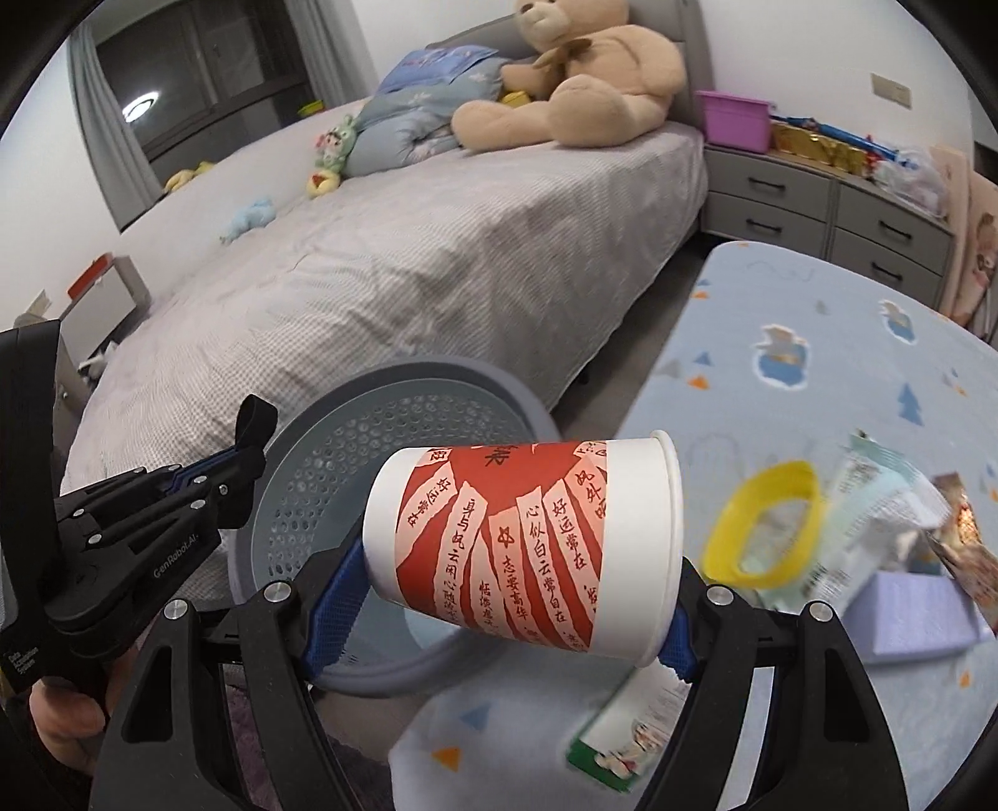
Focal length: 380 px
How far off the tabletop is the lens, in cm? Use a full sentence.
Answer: The camera is 21.0 cm above the tabletop.
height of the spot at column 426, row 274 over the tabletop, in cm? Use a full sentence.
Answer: Relative to the tabletop, the height of the spot at column 426, row 274 is 2.9 cm.
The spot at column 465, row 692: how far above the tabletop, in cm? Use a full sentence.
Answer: The spot at column 465, row 692 is 0.0 cm above the tabletop.
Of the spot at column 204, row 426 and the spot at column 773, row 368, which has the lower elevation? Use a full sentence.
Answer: Of the spot at column 204, row 426 and the spot at column 773, row 368, the spot at column 773, row 368 is lower.
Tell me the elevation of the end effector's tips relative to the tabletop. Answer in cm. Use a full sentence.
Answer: To bring its tips level with the tabletop, the hand must descend 9.3 cm.
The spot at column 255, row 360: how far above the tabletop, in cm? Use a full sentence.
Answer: Measured up from the tabletop, the spot at column 255, row 360 is at 5.6 cm.
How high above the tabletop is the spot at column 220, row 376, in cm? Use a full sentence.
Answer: Relative to the tabletop, the height of the spot at column 220, row 376 is 6.4 cm.
